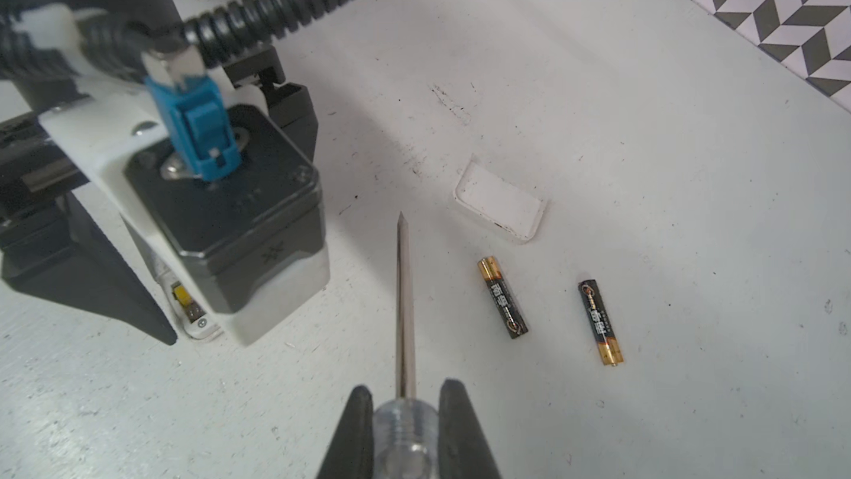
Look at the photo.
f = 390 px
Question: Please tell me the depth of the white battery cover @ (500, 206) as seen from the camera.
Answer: 255 mm.

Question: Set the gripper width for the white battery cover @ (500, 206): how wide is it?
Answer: Around 32 mm across.

